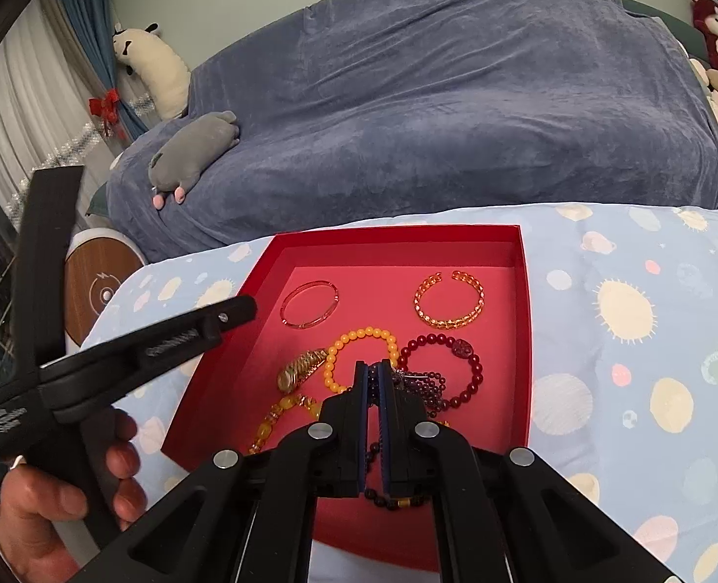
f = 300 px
**Question:** Judging from the image, how far is the surface at column 305, row 405 from the surface at column 155, row 463, in inches?
**Answer:** 7.5 inches

**Question:** Judging from the image, how far is the surface at column 422, row 303 from the surface at column 428, row 181, in inches?
**Answer:** 20.6 inches

**Question:** Judging from the image, how far is the surface at column 392, row 492 from the surface at column 292, row 183, in inches?
**Answer:** 31.8 inches

**Question:** For this image, determine the depth of the surface at column 155, row 463. Report lengths in inches.
**Answer:** 8.8 inches

**Question:** From the camera's point of view, is the surface at column 422, row 303 more than 7 inches away?
**Answer:** Yes

**Question:** Out of the surface at column 392, row 492 and the surface at column 316, row 148, which is closer in?
**Answer:** The surface at column 392, row 492

**Question:** depth check: the surface at column 292, row 183 vs the surface at column 305, row 405, which is farther
**Answer:** The surface at column 292, row 183

